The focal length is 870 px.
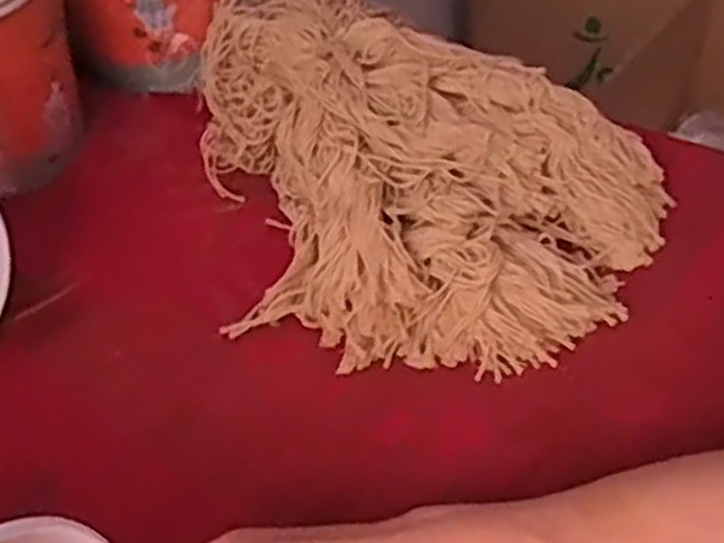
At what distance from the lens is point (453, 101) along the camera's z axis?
55.4 centimetres

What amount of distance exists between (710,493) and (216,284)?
0.312m

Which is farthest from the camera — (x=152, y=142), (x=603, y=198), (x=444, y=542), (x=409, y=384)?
(x=152, y=142)

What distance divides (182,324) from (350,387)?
11.4 cm

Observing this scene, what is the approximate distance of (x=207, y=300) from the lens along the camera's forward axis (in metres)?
0.532

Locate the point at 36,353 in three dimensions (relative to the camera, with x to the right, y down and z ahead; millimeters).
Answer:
(-189, 47, 506)

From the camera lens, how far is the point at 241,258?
55.7 centimetres

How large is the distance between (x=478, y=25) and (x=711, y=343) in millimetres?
1541

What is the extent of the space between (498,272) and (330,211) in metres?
0.106

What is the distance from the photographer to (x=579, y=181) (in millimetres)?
542

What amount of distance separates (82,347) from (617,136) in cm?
35.3

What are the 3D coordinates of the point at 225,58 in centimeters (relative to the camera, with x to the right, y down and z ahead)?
(-9.6, -15.1, 61.6)

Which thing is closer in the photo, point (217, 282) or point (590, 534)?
point (590, 534)

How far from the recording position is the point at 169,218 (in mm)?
587

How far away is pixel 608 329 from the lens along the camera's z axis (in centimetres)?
48.0

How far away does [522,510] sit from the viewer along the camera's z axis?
0.349 m

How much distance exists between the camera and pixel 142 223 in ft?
1.903

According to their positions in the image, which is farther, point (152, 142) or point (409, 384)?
point (152, 142)

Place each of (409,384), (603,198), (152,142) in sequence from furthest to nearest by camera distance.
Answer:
(152,142)
(603,198)
(409,384)

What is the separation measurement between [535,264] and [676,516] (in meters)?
0.184

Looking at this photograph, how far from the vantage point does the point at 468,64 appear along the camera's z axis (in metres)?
0.556

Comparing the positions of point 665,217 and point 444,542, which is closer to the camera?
point 444,542

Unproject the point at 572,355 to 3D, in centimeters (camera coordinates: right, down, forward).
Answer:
(11.6, 4.6, 47.3)
